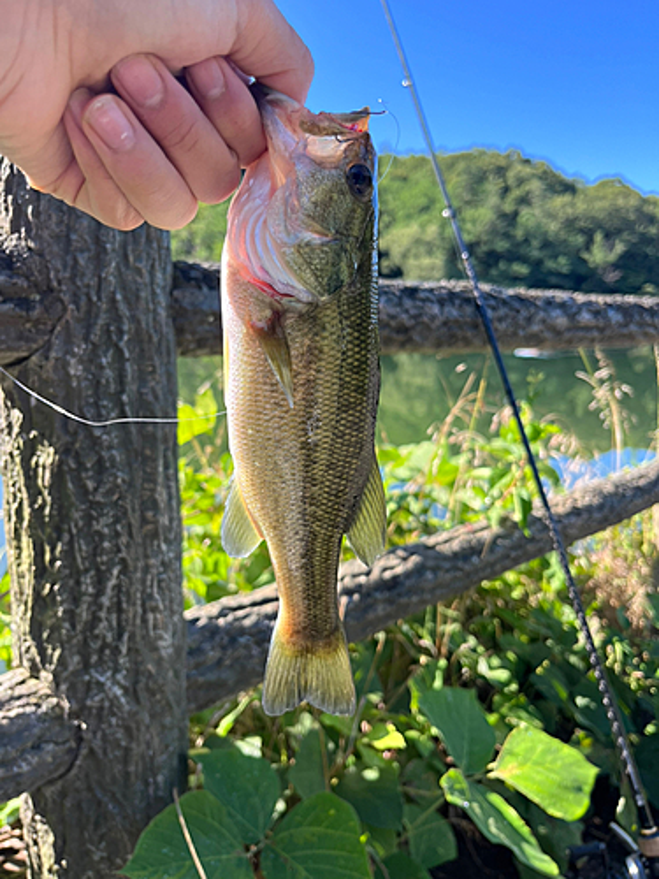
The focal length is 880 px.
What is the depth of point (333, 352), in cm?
41.2
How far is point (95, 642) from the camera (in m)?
0.55
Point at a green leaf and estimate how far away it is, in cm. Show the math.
Location: (498, 821)
Edges: (443, 776), (557, 874)
Size in the image = √((557 - 443)² + (874 - 776)²) = 150 px
Actual size ≈ 10.5 cm
Distance = focal length · actual size / size in the image = 880 · 10.5 / 150 = 61.6 cm
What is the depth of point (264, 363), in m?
0.41
